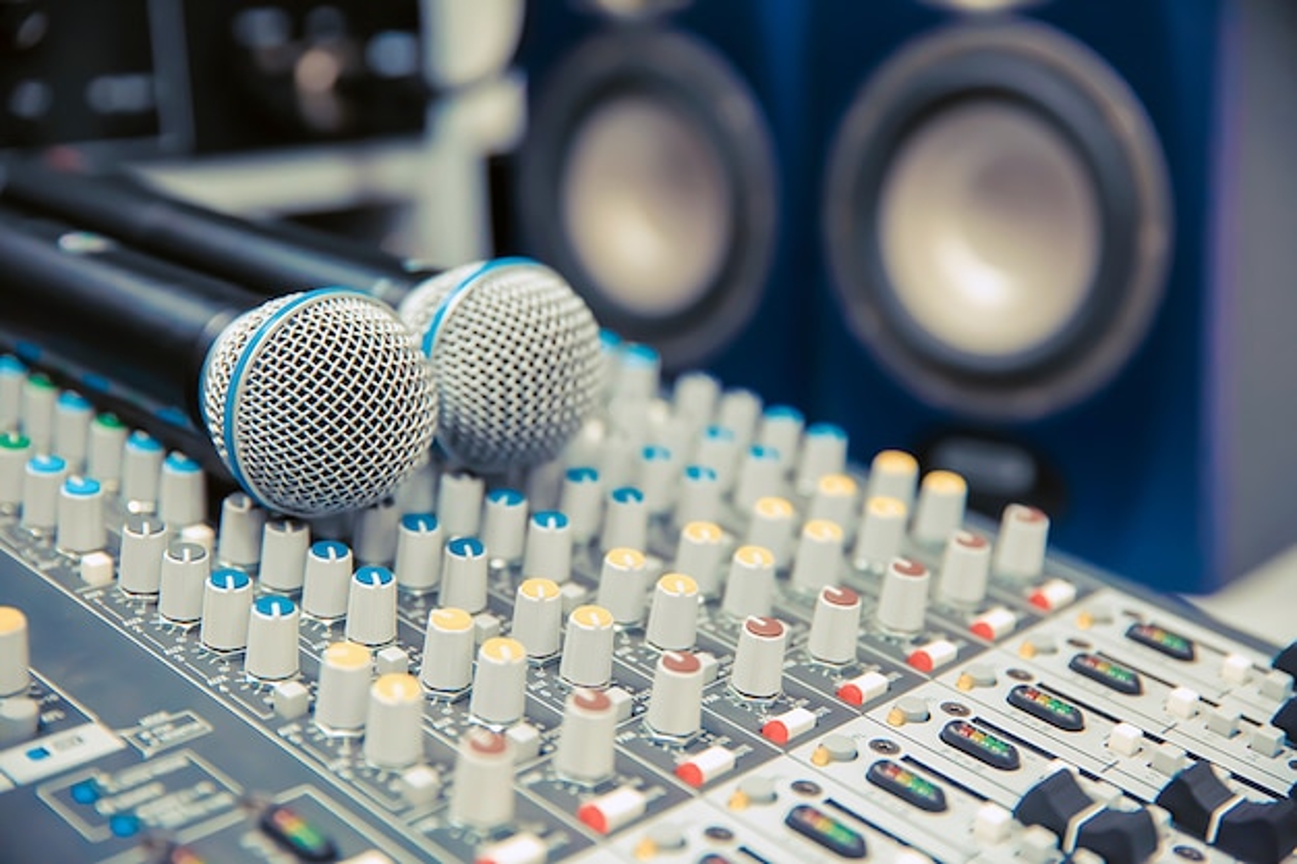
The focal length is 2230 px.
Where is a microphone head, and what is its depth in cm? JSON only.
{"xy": [320, 400], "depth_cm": 52.2}
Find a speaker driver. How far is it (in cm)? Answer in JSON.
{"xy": [999, 218], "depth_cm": 71.8}
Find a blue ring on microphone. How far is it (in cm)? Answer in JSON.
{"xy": [241, 371], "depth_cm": 51.8}
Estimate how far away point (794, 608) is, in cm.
54.8
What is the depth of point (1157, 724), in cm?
51.1
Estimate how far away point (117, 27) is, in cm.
77.3
